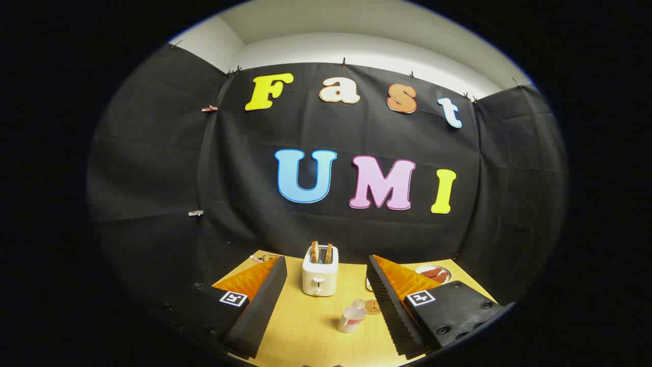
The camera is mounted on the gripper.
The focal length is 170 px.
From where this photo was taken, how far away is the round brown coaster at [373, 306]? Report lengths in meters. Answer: 0.462
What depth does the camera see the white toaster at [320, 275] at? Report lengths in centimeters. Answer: 50.6
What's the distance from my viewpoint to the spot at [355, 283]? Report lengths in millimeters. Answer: 647
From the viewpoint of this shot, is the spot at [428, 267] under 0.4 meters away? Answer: No.
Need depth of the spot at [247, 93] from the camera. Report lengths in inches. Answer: 31.8
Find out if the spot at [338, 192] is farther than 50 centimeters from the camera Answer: Yes.
